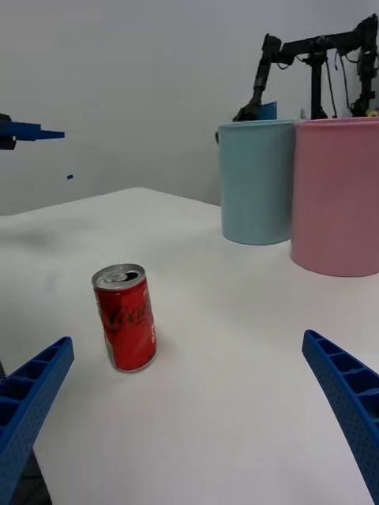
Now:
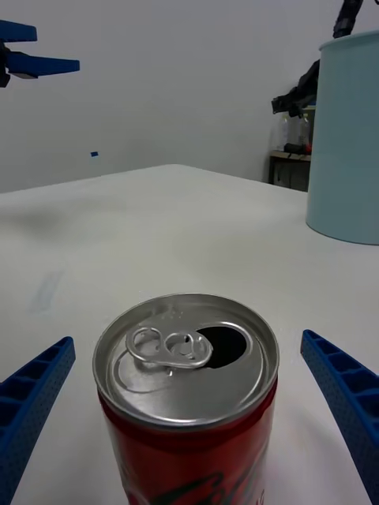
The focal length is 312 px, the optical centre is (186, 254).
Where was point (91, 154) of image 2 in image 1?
[67, 177]
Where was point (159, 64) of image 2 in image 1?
[123, 98]
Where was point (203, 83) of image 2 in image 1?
[163, 112]
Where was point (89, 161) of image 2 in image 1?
[67, 183]
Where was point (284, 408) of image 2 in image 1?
[177, 321]
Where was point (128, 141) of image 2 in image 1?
[99, 165]
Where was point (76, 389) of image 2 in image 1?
[77, 323]
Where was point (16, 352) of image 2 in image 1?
[42, 311]
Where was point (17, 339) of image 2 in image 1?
[41, 306]
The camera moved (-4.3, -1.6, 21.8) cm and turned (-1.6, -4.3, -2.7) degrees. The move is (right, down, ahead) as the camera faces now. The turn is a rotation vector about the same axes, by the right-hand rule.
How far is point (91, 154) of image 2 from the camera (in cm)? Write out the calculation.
Same point in image 1: (67, 177)
Lens distortion: small
Corrected for the turn = (67, 177) rotated by (1.6, 4.3, 2.7) degrees = (96, 165)
Parallax in y = 165 - 154 = 11 px
Pixels from centre = 165 - 254 = -89 px
Depth = (focal length * move down - pixels from centre * move ahead) / parallax = (312 * (-1.6) - (-89) * 21.8) / 11 = (-499.2 - (-1940.2)) / 11 = 1441 / 11 = 131.0 cm
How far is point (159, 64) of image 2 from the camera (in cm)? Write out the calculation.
Same point in image 1: (123, 98)
Lens distortion: too large to triangulate
Depth by eye ≈ 132.0 cm
